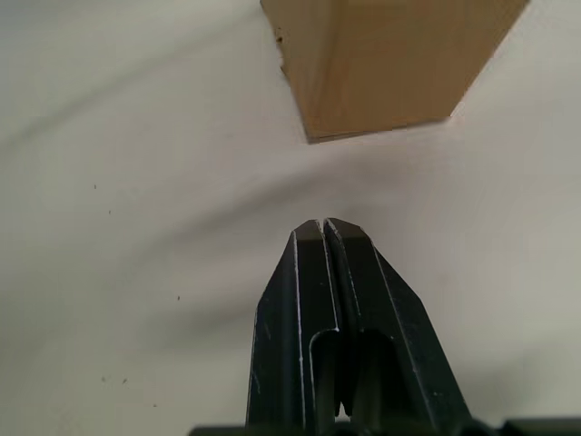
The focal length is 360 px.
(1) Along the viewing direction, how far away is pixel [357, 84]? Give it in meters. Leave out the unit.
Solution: 0.122
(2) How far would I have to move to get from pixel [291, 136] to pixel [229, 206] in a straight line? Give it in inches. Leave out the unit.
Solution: 1.6
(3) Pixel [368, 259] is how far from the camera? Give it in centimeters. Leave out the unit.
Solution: 7.3
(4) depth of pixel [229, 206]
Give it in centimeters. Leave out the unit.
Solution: 13.1
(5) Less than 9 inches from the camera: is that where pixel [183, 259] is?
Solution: Yes
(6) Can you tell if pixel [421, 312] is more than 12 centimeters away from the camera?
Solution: No
